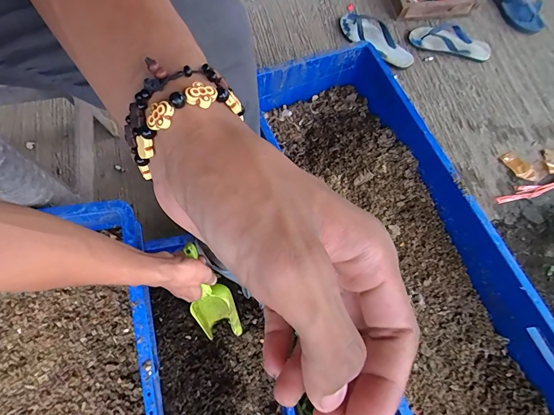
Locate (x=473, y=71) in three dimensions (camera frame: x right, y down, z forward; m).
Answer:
(0.596, -0.415, 1.022)

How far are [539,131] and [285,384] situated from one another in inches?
45.18

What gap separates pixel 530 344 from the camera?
0.641 m

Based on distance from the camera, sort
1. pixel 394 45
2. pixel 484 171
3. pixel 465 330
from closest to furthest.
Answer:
pixel 465 330 → pixel 484 171 → pixel 394 45

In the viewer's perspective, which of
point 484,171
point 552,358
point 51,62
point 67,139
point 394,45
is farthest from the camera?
point 394,45

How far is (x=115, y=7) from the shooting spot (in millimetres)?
141

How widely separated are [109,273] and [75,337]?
0.731 feet

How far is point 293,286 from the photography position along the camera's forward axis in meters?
0.095

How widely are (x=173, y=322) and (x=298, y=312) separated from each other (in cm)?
59.7

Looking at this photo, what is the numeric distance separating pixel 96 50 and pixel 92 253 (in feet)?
0.857

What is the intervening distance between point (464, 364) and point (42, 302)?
79.6 centimetres

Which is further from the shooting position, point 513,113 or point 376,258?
point 513,113

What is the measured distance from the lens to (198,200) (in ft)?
0.359

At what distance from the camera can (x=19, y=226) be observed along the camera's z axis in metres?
0.287

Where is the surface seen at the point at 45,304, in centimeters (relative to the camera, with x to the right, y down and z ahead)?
(-37.8, 15.8, 51.4)

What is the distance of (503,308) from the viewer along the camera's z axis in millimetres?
663

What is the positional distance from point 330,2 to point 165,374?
45.62 inches

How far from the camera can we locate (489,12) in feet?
3.632

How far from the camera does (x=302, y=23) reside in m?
1.042

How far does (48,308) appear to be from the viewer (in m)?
0.514

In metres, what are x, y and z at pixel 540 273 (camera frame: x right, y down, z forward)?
(0.660, 0.165, 0.848)

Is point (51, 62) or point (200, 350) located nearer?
point (51, 62)

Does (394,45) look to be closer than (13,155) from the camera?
No
